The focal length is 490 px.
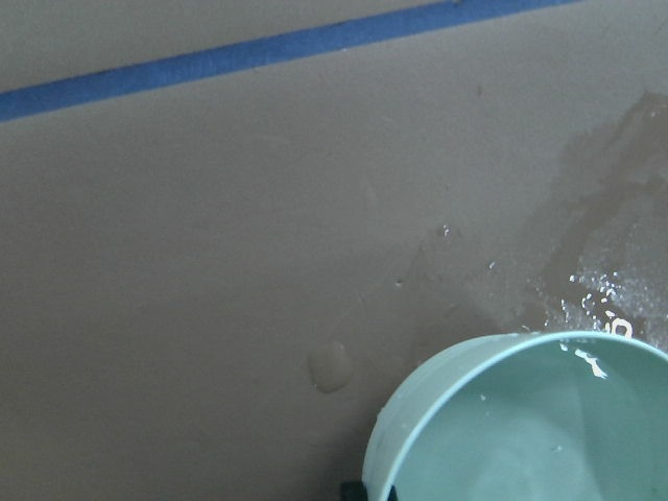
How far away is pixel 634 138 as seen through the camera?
19.7 cm

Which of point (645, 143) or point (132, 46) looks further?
point (645, 143)

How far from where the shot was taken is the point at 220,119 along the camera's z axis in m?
0.18

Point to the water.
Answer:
(532,445)

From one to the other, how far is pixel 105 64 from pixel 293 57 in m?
0.07

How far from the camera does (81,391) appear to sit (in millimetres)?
182

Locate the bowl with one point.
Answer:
(419, 419)

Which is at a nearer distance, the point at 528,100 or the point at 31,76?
the point at 31,76

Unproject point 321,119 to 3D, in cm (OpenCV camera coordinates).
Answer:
(-0.5, -5.0, 18.3)

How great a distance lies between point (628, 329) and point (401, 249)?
10.4 centimetres

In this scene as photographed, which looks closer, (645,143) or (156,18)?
(156,18)

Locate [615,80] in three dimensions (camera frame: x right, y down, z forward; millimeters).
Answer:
(113, -69, 195)

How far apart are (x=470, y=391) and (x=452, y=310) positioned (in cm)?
3.2

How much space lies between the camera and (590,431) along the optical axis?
0.19 metres

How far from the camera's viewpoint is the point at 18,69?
0.558 feet

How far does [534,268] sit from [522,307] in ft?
0.05

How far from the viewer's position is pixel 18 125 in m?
0.17

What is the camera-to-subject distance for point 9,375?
17.8 centimetres

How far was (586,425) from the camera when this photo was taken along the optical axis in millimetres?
190
